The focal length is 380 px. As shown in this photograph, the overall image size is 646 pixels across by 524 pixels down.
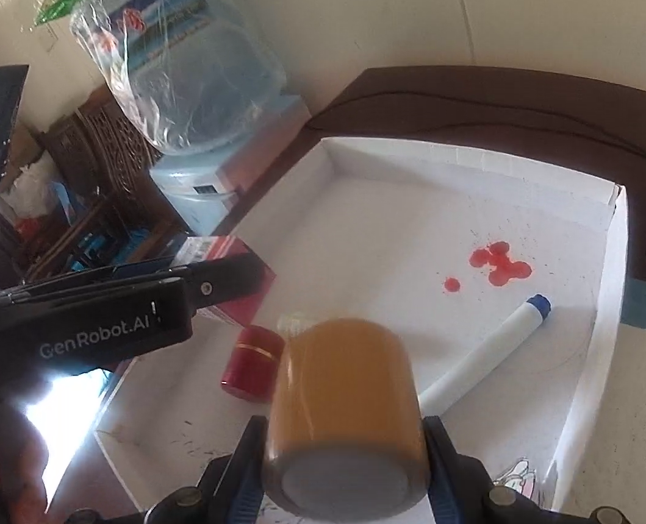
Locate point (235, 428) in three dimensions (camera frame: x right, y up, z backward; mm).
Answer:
(-55, -100, -209)

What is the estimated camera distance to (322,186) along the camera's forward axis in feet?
1.103

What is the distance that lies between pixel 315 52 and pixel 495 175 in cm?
50.0

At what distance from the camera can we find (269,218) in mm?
297

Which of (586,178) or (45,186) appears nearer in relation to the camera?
(586,178)

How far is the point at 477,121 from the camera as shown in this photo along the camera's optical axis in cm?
34.5

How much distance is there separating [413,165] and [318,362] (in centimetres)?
23.2

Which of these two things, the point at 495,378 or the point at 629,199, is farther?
the point at 629,199

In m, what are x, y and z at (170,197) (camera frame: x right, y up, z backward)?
(-0.312, 0.142, -0.727)

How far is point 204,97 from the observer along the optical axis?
540mm

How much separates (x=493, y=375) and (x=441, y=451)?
10.8 centimetres

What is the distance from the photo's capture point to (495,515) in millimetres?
59

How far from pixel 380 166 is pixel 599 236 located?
7.15 inches

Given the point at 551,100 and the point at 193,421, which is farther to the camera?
the point at 551,100

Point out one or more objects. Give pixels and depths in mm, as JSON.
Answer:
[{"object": "amber bottle", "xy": [341, 388], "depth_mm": 91}]

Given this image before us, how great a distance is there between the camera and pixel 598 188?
7.73 inches

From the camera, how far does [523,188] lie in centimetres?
23.8

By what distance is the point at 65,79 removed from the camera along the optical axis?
3.482ft
